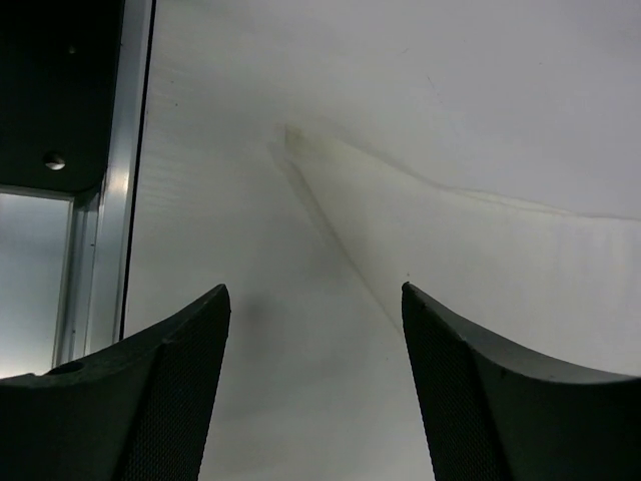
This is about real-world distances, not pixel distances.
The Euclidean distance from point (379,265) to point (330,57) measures eleven centimetres.
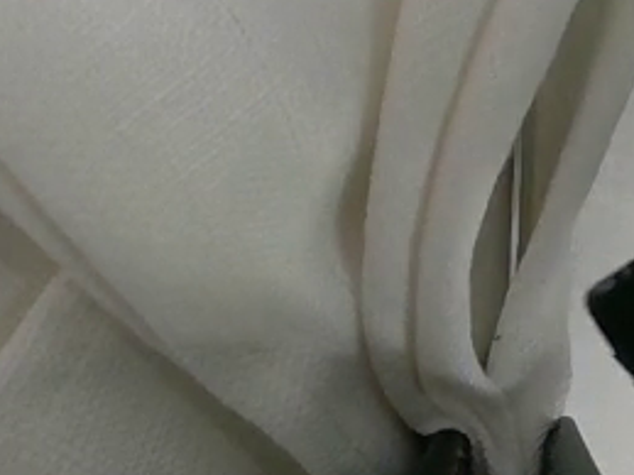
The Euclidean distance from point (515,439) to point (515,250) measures three centimetres.
